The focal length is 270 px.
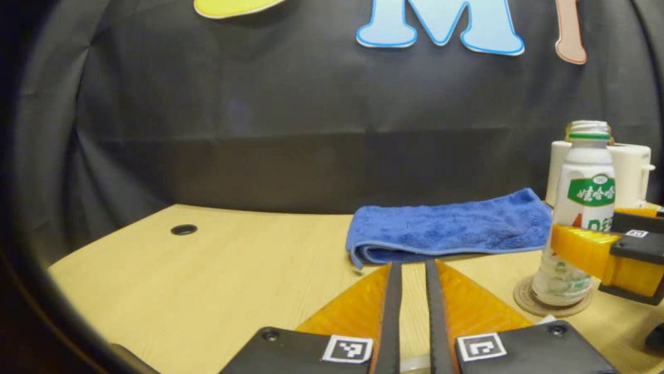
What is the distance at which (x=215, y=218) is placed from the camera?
0.611 m

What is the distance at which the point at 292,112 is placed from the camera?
0.577 m

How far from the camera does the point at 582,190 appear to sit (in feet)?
0.480

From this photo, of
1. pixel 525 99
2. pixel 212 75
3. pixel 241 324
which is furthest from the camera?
pixel 212 75

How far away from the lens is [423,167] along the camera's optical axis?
0.578 metres

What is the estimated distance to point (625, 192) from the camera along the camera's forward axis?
0.256 metres

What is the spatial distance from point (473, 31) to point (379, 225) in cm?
52.8

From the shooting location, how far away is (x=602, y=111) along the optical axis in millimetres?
427

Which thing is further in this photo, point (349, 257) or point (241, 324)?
point (349, 257)

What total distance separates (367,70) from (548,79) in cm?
45.8

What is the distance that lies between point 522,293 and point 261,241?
440mm

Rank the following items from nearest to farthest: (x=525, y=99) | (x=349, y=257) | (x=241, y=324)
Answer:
1. (x=241, y=324)
2. (x=349, y=257)
3. (x=525, y=99)

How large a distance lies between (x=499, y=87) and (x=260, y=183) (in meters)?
0.622

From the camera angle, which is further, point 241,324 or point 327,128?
point 327,128

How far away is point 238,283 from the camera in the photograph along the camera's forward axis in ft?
1.140

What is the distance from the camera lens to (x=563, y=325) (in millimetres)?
53

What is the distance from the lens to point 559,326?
0.177 ft

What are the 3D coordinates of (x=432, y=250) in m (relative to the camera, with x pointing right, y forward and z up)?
(0.145, 0.381, -0.113)

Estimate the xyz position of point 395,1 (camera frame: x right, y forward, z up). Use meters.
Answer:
(0.113, 0.468, 0.479)

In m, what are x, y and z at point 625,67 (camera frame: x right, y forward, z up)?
(0.842, 0.344, 0.384)

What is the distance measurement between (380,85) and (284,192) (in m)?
0.354

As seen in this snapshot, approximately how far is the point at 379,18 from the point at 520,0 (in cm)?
38.5

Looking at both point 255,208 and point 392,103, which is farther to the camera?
point 255,208
